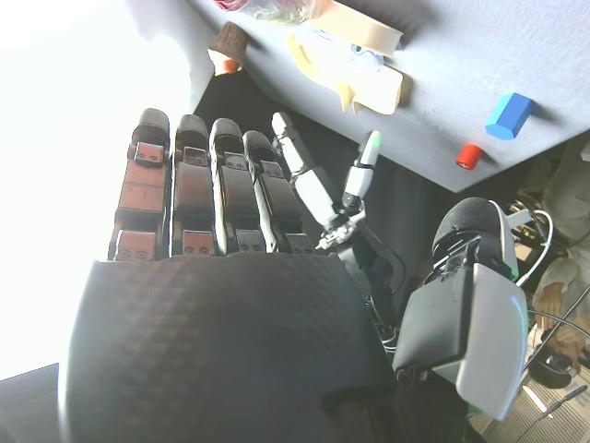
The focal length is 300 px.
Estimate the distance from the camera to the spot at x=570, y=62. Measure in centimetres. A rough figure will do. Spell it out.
twenty-two centimetres

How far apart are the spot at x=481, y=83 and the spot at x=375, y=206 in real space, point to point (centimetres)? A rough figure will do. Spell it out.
fifty-eight centimetres

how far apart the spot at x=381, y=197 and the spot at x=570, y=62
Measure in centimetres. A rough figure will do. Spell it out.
sixty-six centimetres

